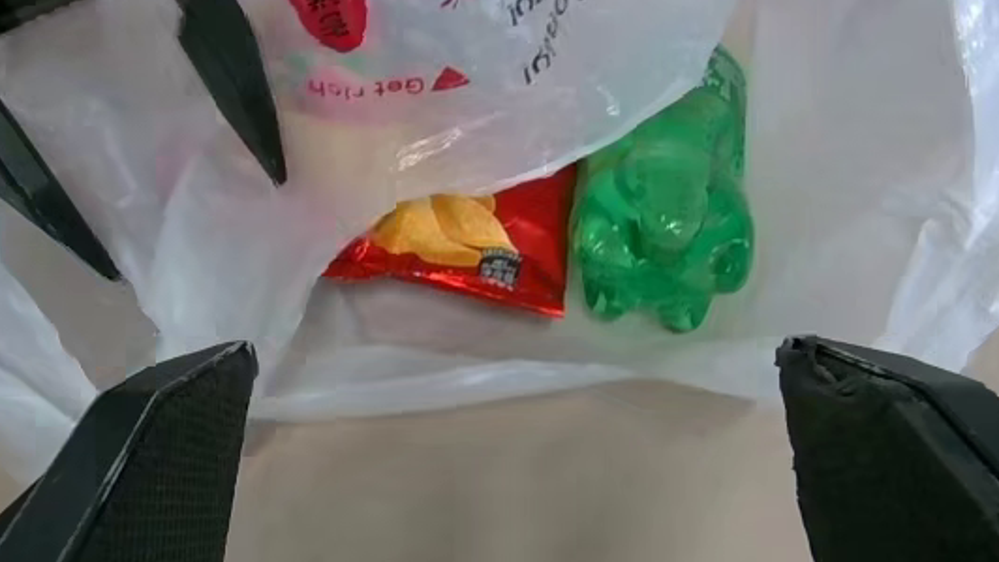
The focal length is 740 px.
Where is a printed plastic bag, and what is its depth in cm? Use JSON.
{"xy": [470, 19], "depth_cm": 18.7}
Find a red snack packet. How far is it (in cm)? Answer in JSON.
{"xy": [496, 249], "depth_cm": 24.4}
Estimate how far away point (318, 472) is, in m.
0.206
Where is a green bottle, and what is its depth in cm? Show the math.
Location: (663, 222)
Edge pixels: (578, 196), (739, 187)
Size in pixels = sqrt((739 - 578)^2 + (196 - 187)^2) = 161 px
Actual size: about 5.5 cm
Distance from the camera = focal length * actual size / size in pixels = 740 * 5.5 / 161 = 25.3 cm
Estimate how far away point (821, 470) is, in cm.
8.8
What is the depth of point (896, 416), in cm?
7.3
